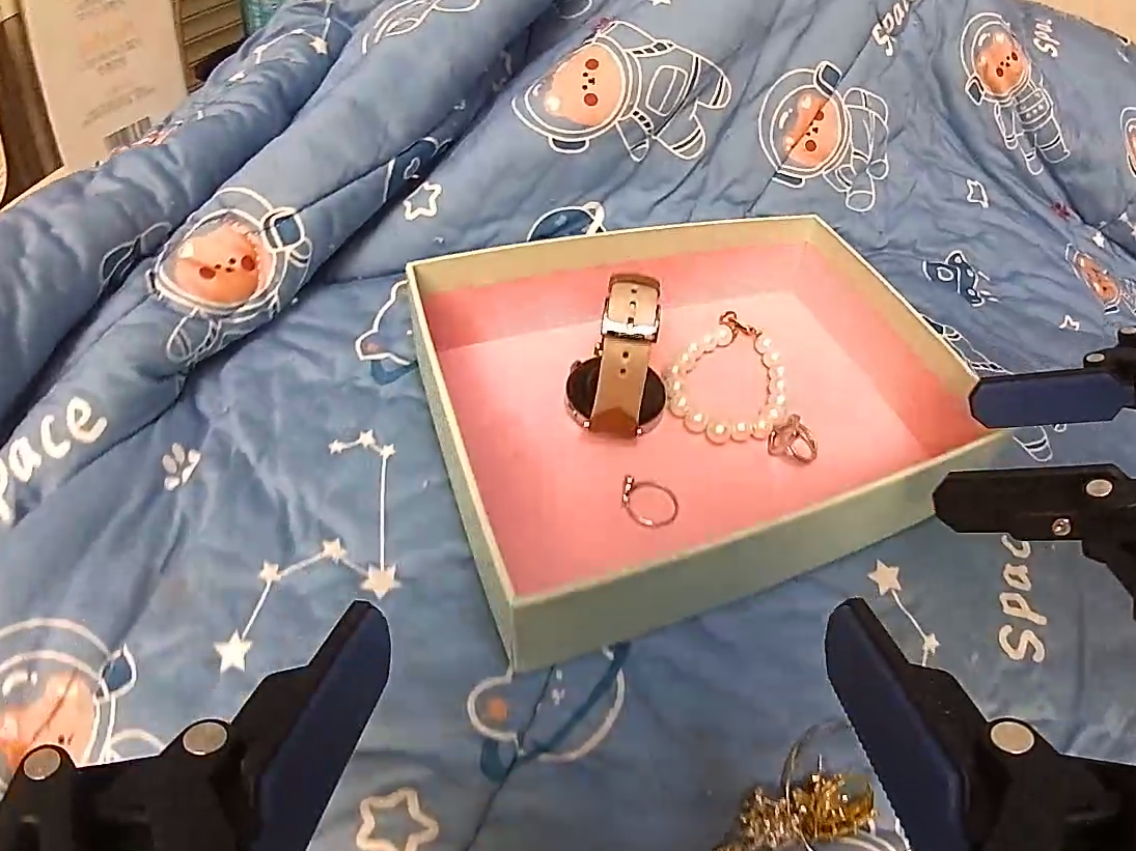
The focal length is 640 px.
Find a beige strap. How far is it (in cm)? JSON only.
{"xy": [632, 303], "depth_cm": 21.1}
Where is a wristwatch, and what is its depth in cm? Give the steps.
Location: (614, 392)
Opposite edges: (615, 274), (615, 435)
Size in the image = 435 - 274 = 161 px
Actual size ≈ 5.9 cm
Depth = focal length × actual size / size in the image = 640 × 5.9 / 161 = 23.5 cm
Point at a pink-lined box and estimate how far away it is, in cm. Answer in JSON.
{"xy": [568, 489], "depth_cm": 22.6}
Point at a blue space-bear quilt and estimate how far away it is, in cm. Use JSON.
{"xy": [89, 476], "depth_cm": 17.1}
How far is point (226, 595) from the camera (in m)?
0.173
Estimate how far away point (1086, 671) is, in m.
0.187
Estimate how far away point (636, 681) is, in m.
0.181
